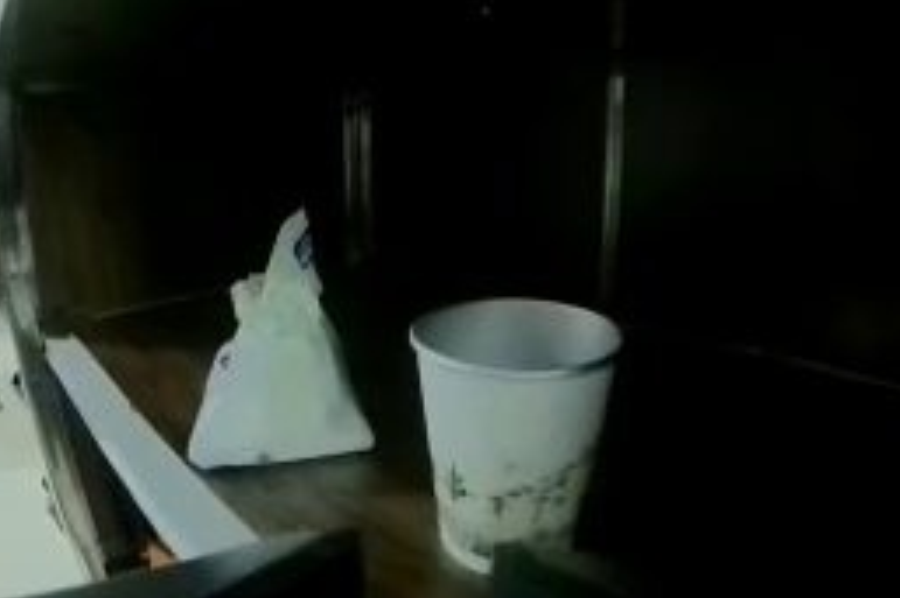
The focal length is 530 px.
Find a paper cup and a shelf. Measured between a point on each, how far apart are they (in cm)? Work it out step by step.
Paper cup: at (516, 431), depth ≈ 15.0 cm
Shelf: at (117, 438), depth ≈ 26.4 cm
Gap in the image plane ≈ 20.9 cm
Depth gap = 26.4 − 15.0 = 11.4 cm
Distance = √(gap in the image plane² + depth gap²) = √(20.9² + 11.4²) = 23.8 cm
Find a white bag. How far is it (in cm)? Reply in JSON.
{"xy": [271, 361], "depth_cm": 23.7}
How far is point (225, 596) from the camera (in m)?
0.066
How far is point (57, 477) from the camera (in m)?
0.452
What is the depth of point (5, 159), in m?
0.384
